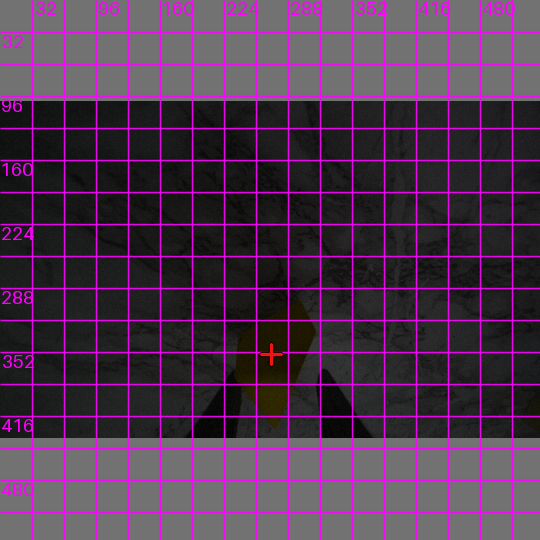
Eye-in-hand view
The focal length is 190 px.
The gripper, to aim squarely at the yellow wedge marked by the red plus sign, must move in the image up.
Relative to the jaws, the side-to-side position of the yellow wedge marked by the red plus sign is 0.002 m to the left.
